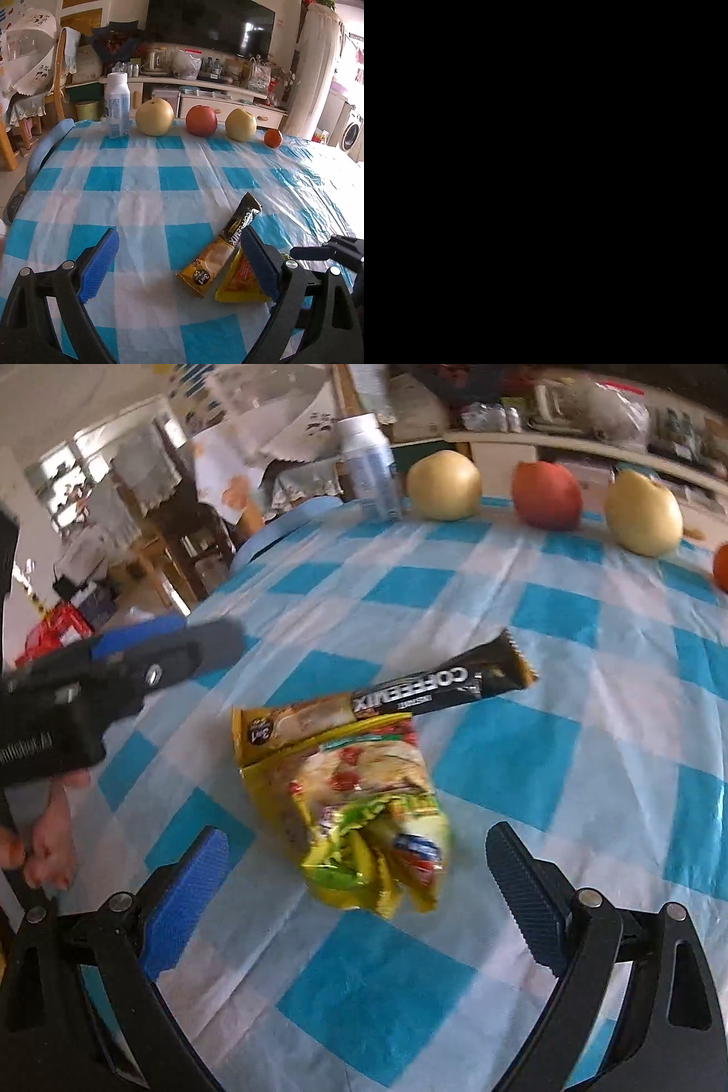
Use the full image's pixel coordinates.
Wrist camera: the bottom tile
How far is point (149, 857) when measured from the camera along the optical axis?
0.512ft

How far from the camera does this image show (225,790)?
17.0 centimetres

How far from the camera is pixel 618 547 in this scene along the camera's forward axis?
8.45 inches

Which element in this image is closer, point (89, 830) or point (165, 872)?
point (165, 872)

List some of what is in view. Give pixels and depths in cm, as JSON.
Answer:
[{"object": "sachet", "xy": [392, 705], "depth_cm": 15.8}, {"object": "wrapper", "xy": [375, 813], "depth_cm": 10.8}]

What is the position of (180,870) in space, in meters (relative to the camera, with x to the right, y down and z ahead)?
(-0.051, 0.039, 0.080)

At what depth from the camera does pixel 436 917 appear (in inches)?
4.26

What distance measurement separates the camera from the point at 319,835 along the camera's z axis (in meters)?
0.106

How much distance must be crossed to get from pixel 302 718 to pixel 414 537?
23.2 centimetres

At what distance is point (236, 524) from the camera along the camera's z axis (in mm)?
1165

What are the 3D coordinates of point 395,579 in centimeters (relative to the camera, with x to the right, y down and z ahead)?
(2.4, -11.6, 25.2)

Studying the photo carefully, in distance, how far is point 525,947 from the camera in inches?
3.61

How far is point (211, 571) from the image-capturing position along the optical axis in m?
1.590

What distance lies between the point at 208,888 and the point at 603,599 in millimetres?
267

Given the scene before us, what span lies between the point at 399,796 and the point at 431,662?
96 millimetres

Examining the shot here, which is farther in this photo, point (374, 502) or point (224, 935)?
point (374, 502)

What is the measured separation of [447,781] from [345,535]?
12.46 inches
